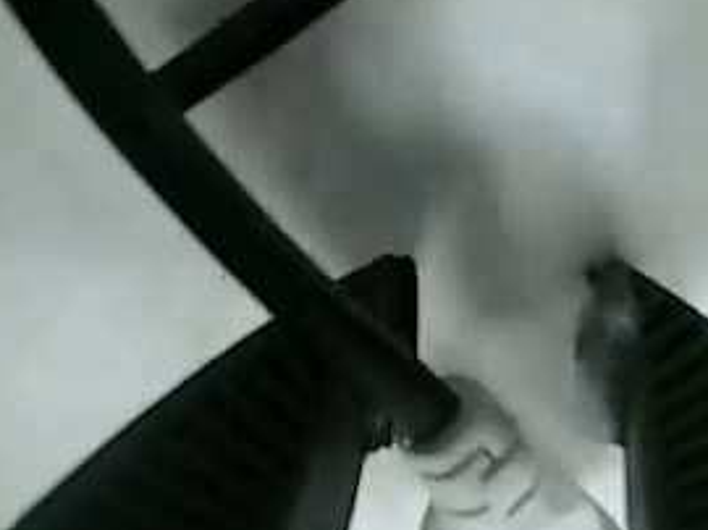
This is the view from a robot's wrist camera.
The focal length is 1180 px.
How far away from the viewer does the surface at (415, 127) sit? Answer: 11.3 cm
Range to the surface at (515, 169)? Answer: 11.4 cm
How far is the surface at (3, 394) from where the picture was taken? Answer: 14.0 cm
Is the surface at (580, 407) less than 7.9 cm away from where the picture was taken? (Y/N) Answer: N
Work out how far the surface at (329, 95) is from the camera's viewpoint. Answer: 11.2 cm
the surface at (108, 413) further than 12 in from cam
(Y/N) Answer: N
